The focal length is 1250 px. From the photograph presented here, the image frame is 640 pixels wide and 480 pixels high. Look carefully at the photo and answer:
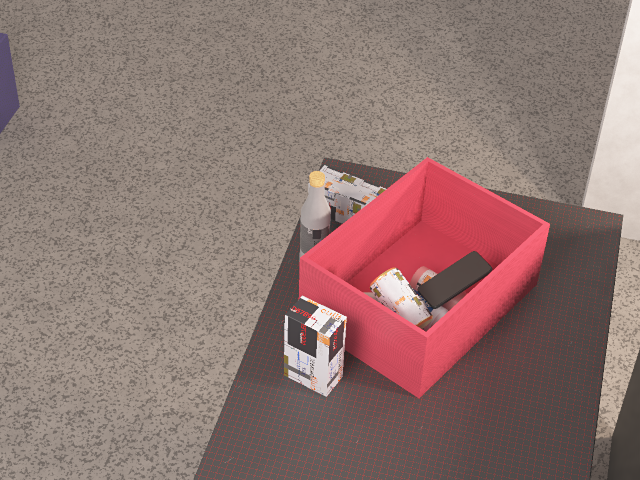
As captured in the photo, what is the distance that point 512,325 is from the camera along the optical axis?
247.9 cm

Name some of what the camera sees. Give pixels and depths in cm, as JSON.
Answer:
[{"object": "can", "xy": [400, 297], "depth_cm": 234.5}, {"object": "phone", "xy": [454, 279], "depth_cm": 243.6}]

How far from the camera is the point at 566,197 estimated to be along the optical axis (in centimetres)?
391.3

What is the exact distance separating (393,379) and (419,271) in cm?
24.9

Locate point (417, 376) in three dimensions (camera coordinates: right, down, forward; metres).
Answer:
(0.179, 0.251, 2.303)

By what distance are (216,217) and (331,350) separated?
1.60 meters

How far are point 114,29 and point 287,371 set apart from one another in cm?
246.1

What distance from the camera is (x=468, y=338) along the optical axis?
7.852ft

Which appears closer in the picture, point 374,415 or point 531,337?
point 374,415

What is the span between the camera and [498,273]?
2.35 meters

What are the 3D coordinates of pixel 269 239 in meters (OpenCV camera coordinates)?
(-0.151, -0.001, 3.734)

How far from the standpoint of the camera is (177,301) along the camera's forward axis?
354.0 centimetres

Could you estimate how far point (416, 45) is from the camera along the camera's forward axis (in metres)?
4.48

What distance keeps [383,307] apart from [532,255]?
36.5 cm

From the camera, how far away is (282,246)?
3.71 meters

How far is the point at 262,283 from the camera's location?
11.815 feet

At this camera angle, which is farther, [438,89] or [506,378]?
[438,89]

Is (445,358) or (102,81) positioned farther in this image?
(102,81)
